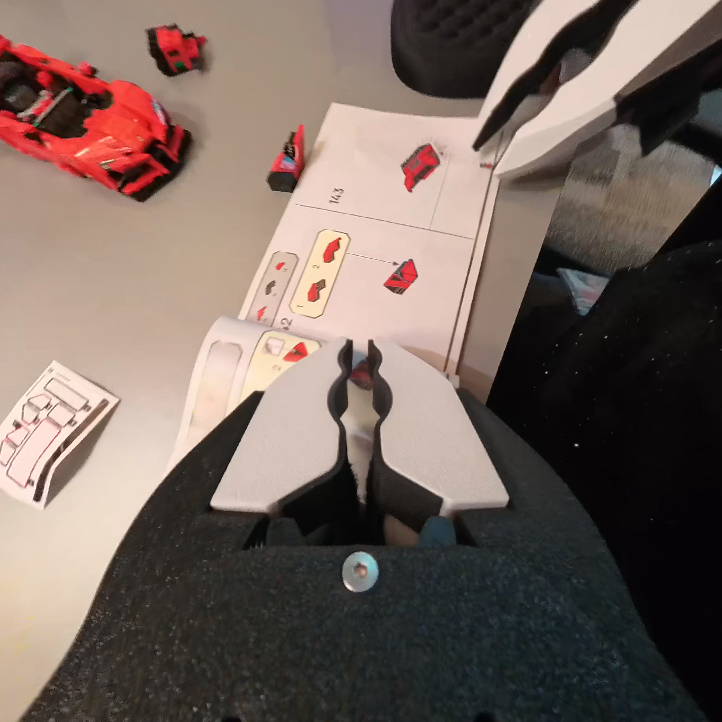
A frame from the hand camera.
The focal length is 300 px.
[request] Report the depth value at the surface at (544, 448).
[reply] 178 mm
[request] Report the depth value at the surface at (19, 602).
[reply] 144 mm
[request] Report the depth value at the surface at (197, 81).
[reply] 236 mm
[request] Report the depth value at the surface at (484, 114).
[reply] 176 mm
